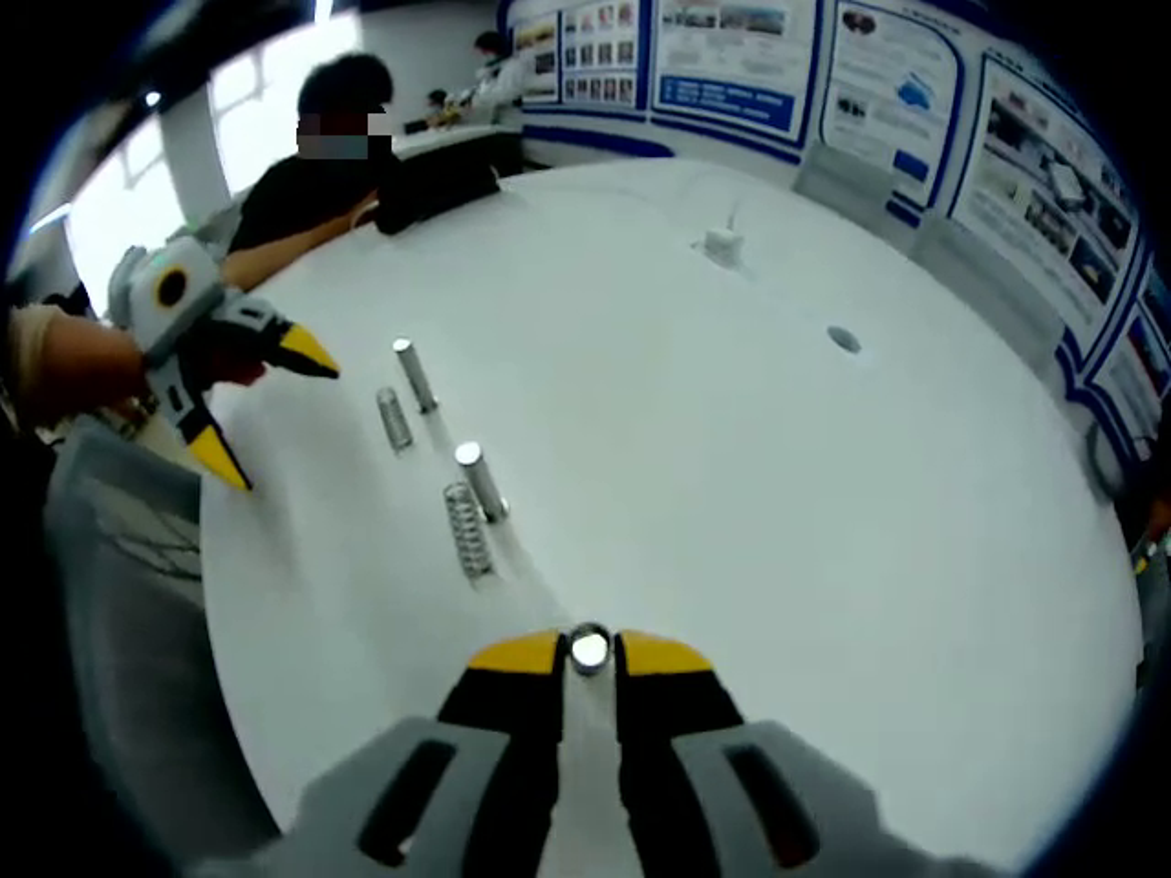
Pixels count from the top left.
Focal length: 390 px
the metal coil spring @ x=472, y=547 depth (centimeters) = 19.1
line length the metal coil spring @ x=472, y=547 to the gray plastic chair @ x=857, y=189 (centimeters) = 195.0
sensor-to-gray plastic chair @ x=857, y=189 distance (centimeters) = 109.2
